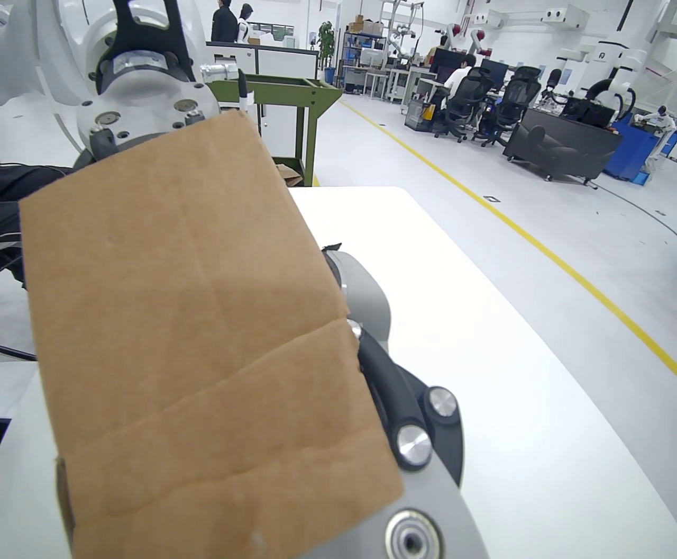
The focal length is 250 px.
From where the camera is, is pixel (506,314) the more distant one compared to the green cart @ (285,101)?
=> no
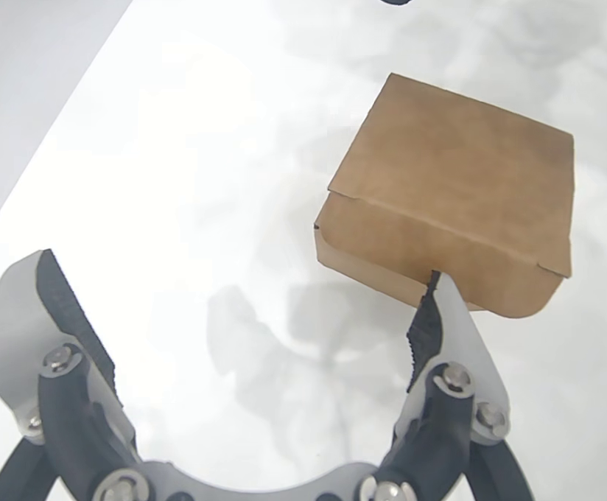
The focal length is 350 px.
From where the camera is, is pixel (351,376) the more distant one compared to pixel (569,187)?
=> yes
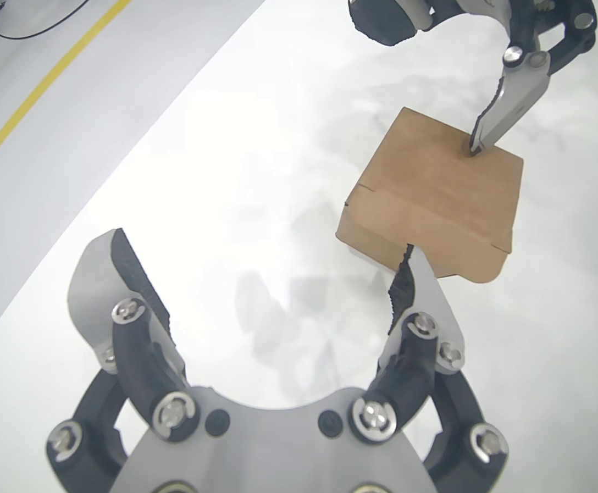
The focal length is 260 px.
From where the camera is, is pixel (502,161) the more distant one compared to pixel (333,371)?
=> no
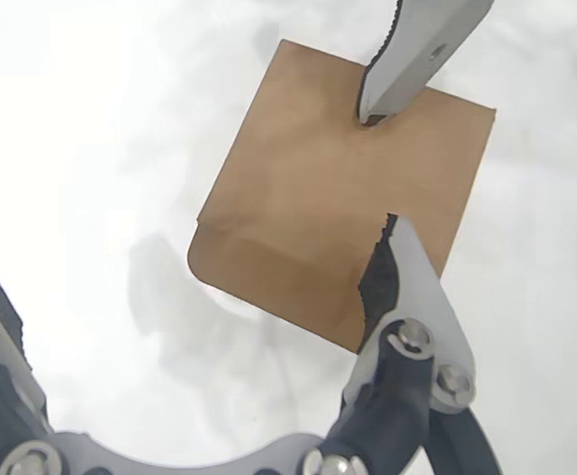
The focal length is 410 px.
From where the camera is, is the brown cardboard carton @ (348,173) the more distant one compared to pixel (78,141)?
=> no
